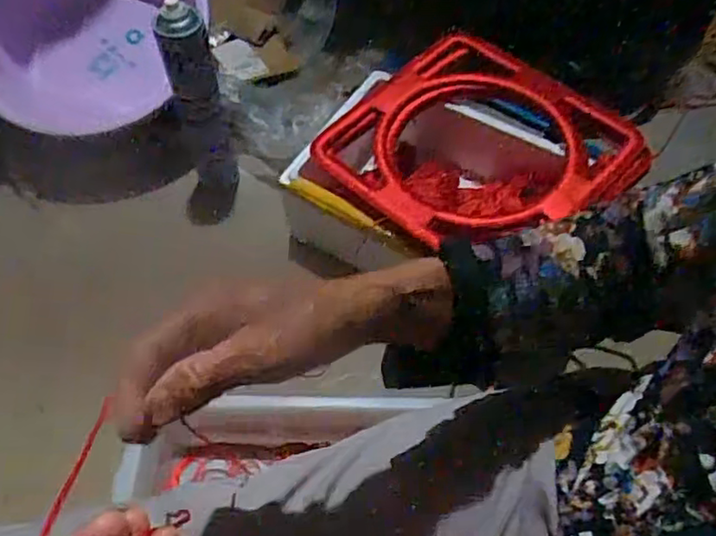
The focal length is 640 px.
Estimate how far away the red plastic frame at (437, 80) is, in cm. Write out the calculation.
Edge pixels: (311, 146), (649, 167)
Real span ≈ 45.8 cm
Span in the image = sqrt((649 - 311)^2 + (167 - 146)^2) = 339 px
Depth = focal length * real span / span in the image = 640 * 45.8 / 339 = 86.5 cm
